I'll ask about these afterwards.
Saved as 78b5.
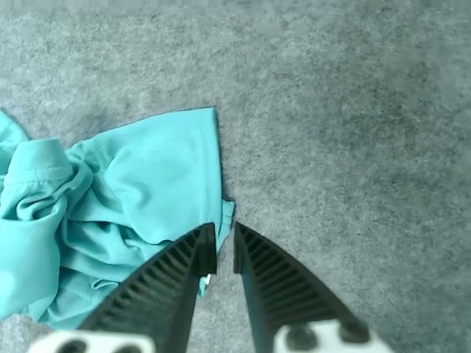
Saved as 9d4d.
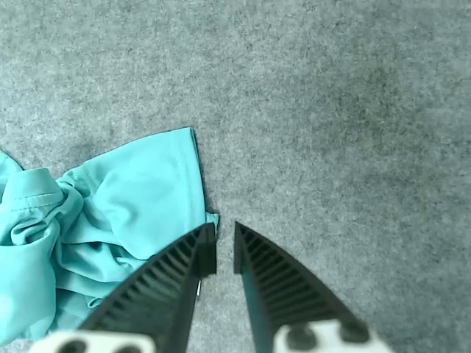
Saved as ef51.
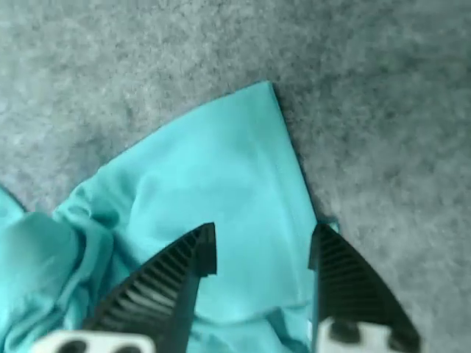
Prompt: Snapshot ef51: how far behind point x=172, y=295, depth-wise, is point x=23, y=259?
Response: 3.2 cm

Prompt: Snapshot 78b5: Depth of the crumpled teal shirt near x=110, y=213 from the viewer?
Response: 24.4 cm

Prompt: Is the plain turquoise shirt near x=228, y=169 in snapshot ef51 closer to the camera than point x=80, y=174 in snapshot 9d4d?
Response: Yes

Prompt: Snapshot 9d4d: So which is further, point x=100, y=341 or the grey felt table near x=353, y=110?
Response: The grey felt table near x=353, y=110

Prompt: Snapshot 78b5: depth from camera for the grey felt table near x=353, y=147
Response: 25.0 cm

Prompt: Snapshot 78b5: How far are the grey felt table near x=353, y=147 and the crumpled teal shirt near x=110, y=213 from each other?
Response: 18.7 cm

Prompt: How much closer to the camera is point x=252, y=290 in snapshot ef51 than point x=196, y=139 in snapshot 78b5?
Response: 10.8 cm

